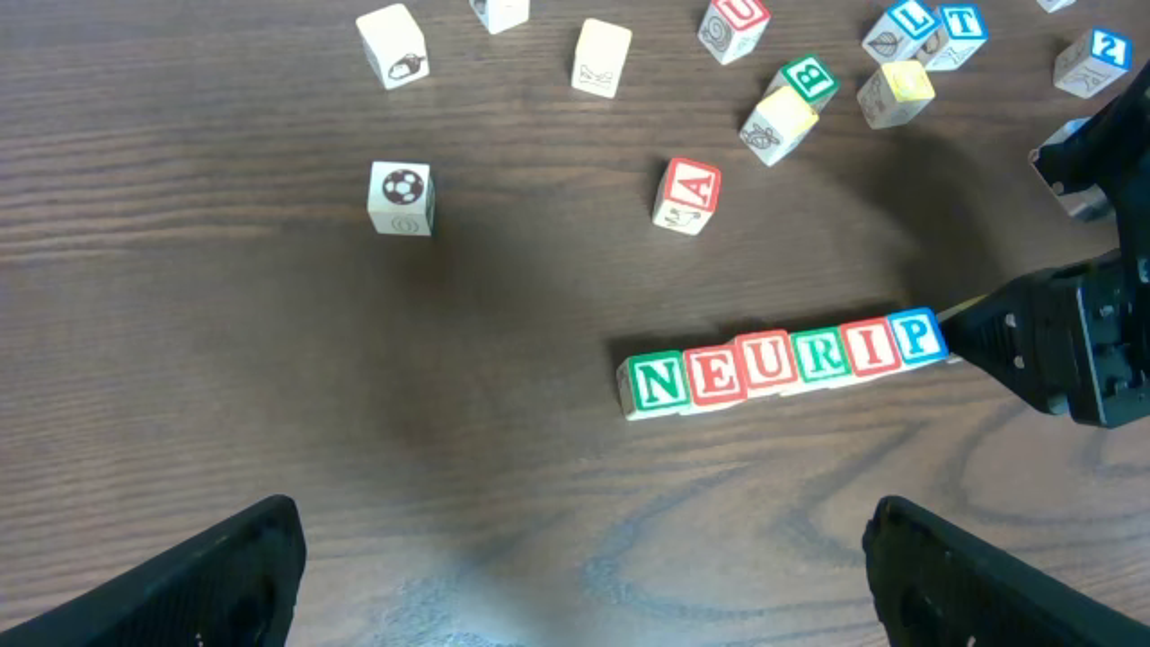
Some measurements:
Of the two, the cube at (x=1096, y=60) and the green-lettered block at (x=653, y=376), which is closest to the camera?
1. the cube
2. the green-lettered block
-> 2
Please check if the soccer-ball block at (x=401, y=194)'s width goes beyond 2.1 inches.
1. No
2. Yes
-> 1
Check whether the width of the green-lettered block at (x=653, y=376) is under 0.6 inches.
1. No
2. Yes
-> 1
